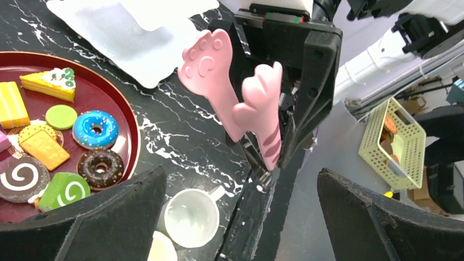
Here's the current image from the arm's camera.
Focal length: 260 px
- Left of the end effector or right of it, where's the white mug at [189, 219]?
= left
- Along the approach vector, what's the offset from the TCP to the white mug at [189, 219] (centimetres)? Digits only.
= 8.6
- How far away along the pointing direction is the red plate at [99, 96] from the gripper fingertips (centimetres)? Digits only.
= 28.1
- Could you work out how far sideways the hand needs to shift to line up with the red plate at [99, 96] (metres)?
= left by 0.268
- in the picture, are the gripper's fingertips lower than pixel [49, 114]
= yes
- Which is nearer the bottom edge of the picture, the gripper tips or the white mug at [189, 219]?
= the white mug at [189, 219]
